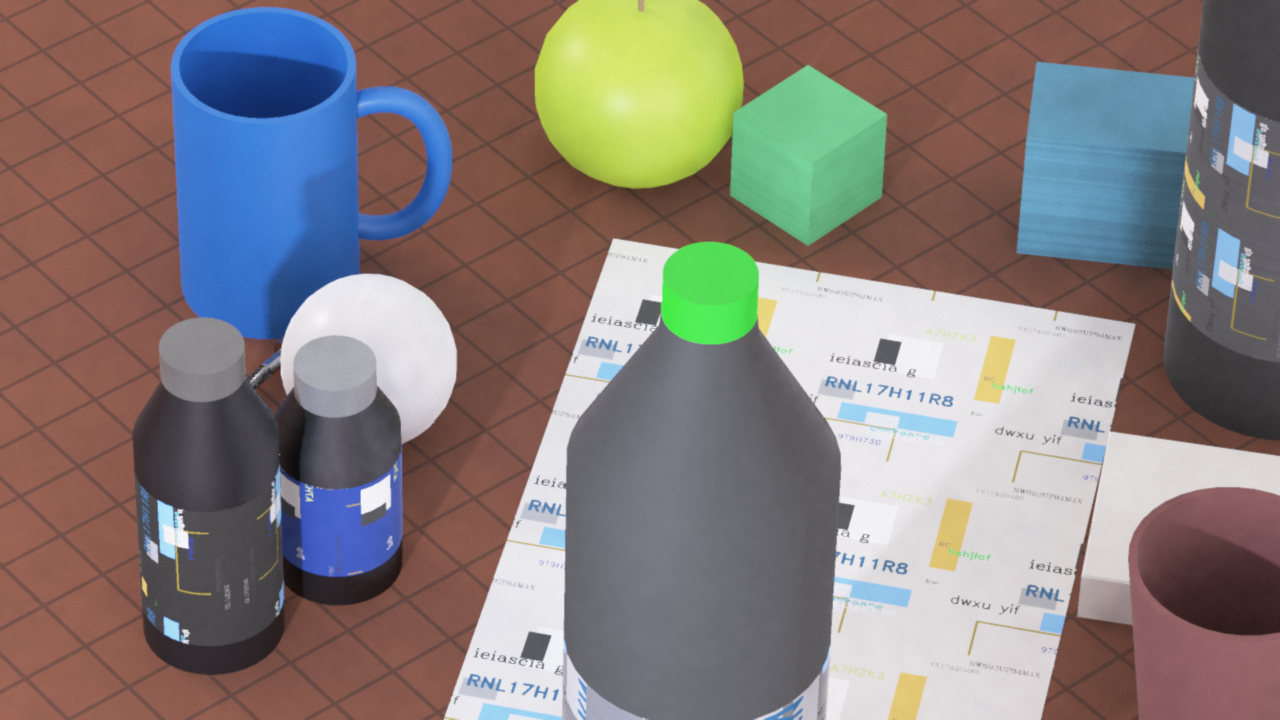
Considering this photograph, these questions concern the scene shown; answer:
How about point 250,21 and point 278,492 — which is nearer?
point 278,492

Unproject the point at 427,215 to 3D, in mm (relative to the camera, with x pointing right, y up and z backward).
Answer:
(-83, 56, -2146)

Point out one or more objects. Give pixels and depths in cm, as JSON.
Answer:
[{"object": "block", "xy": [1104, 165], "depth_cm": 215.4}]

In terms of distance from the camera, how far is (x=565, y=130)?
2.180m

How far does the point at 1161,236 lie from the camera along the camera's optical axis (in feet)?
7.134

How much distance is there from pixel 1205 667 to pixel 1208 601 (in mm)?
71

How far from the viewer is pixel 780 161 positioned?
85.72 inches

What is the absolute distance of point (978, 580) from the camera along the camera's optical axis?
2.052 meters

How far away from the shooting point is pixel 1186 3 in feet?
7.583

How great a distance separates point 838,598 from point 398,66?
35.4cm

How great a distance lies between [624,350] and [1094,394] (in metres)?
0.183

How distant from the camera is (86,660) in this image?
201.1 centimetres

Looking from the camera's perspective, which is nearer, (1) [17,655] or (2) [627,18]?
(1) [17,655]

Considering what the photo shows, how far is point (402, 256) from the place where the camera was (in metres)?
2.181

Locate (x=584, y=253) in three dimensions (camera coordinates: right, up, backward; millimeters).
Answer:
(-22, 42, -2185)

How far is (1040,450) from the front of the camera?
2.105 meters

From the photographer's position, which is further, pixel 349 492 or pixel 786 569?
pixel 349 492

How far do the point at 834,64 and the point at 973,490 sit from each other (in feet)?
0.850
